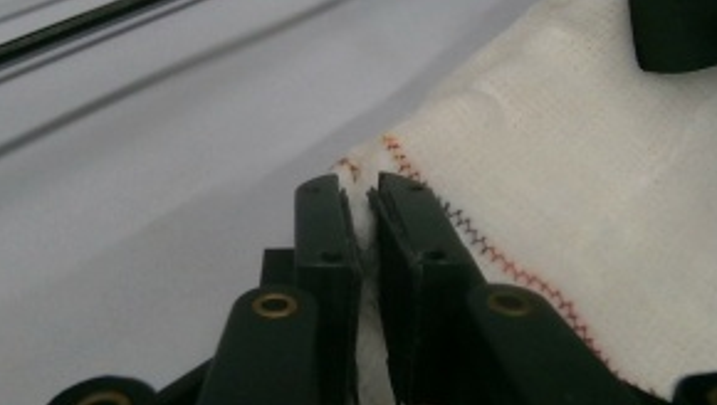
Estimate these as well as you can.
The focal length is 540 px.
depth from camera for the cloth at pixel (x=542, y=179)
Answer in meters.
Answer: 0.117
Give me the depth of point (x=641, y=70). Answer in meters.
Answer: 0.140
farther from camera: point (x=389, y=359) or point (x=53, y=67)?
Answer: point (x=53, y=67)
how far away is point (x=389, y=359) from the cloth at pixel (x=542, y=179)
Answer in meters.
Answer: 0.055
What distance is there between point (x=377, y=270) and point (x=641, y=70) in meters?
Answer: 0.093
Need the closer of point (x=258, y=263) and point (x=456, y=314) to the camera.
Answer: point (x=456, y=314)
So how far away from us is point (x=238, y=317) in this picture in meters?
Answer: 0.065
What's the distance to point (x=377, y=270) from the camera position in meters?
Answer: 0.093
